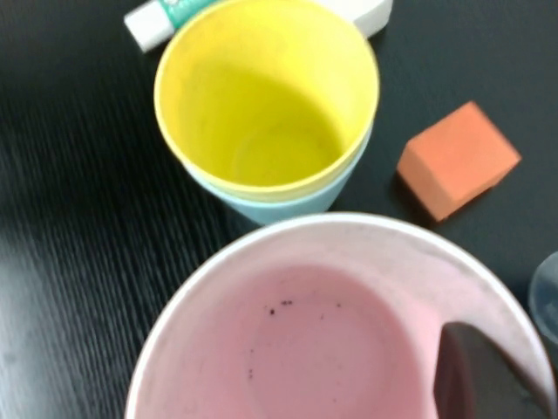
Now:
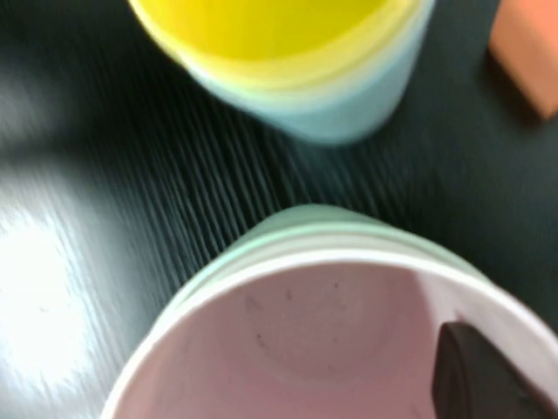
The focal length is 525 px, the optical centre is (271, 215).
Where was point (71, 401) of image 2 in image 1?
out of view
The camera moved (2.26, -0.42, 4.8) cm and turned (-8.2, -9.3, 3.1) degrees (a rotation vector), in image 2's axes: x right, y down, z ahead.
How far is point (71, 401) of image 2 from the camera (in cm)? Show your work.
In image 1: out of view, so can't triangulate
Depth by eye ~ 23.9 cm
